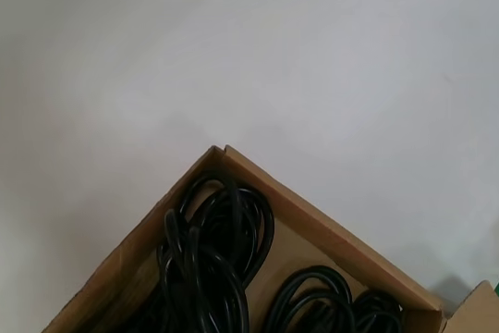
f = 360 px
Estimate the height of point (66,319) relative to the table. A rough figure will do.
5 centimetres

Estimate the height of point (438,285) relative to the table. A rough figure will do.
0 centimetres

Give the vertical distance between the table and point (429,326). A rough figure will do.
5 centimetres

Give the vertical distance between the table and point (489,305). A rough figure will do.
4 centimetres

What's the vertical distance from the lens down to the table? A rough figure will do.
27 centimetres

